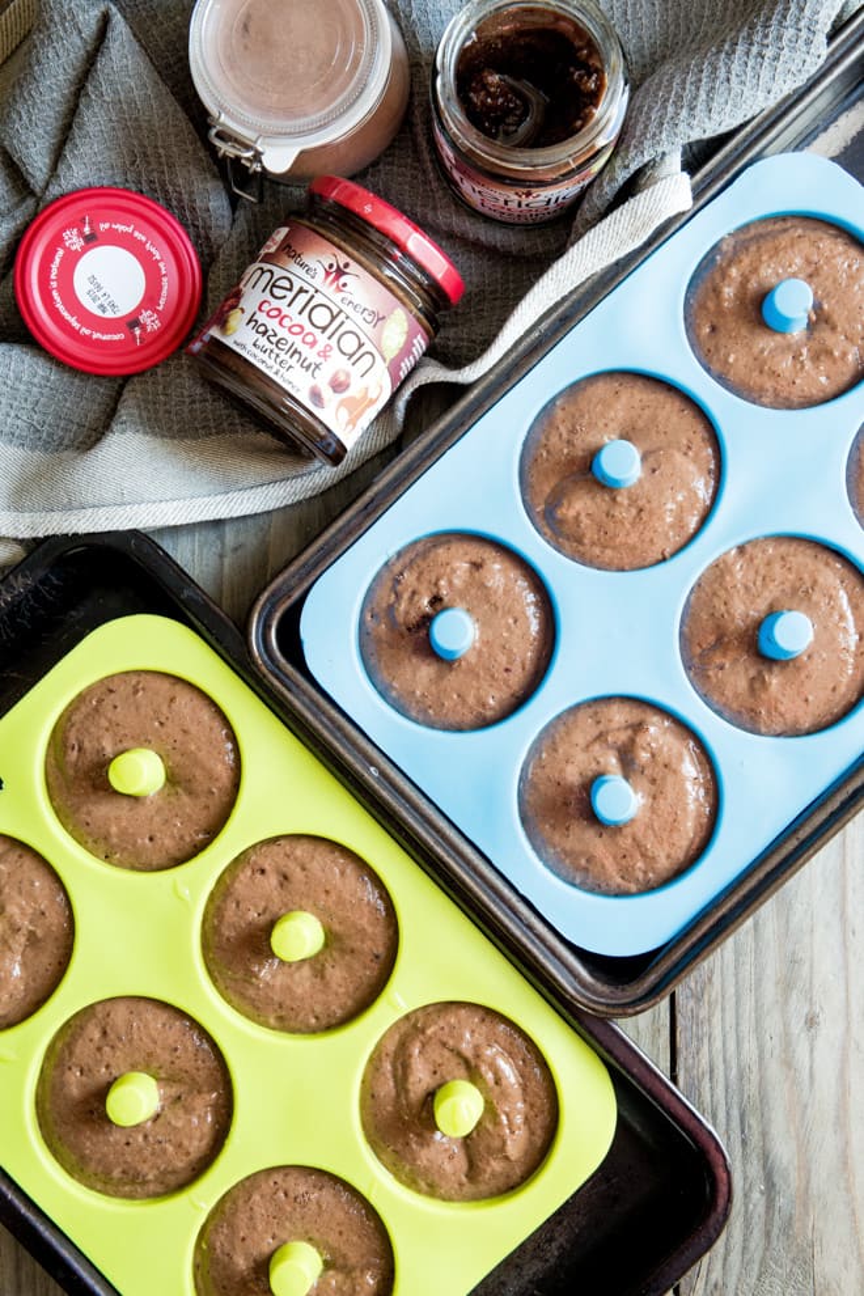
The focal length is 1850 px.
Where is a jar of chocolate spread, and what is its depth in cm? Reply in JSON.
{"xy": [330, 317], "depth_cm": 64.5}
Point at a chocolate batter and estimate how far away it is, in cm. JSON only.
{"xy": [486, 1068], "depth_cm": 66.1}
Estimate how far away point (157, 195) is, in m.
0.693
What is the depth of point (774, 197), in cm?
66.4
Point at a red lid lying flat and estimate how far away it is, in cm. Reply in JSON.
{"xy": [108, 280], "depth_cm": 69.0}
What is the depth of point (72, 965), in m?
0.663
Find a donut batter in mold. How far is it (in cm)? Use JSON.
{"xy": [491, 632], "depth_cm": 66.8}
